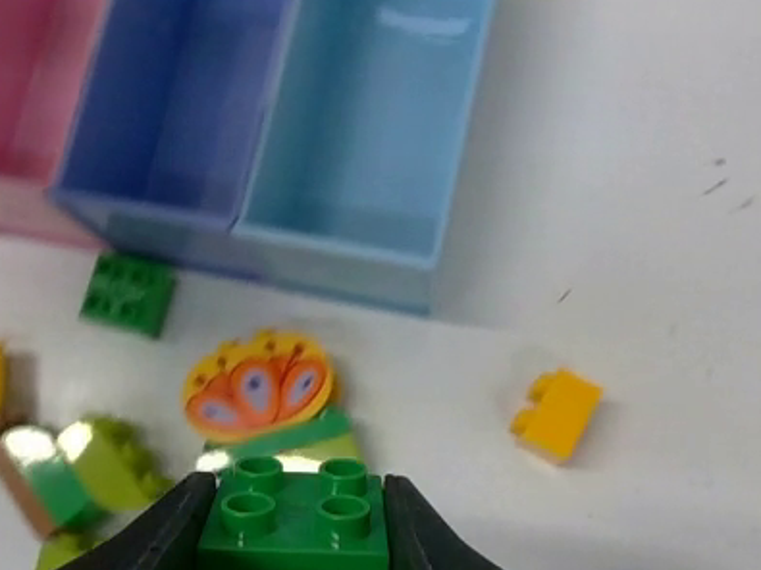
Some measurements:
> Scanning the image from right to left, would you reach the small green brick @ (128, 297) after or before the gripper?
After.
> Which way, left or right, should a helper shove the small green brick @ (128, 297), as seen by the camera, so the gap between it and the gripper grows?
Left.
